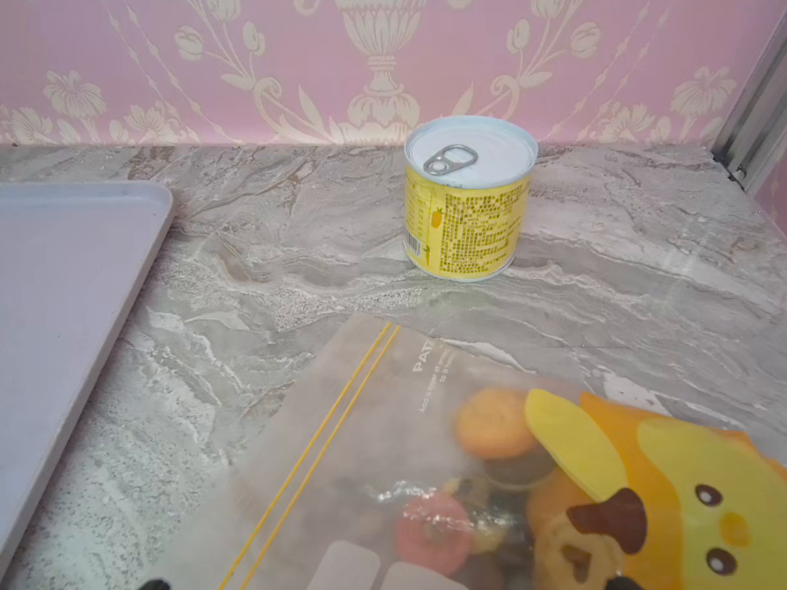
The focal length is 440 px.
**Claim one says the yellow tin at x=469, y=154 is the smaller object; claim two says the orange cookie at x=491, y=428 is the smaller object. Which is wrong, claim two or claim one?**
claim one

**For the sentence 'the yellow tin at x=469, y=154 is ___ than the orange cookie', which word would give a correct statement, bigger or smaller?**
bigger

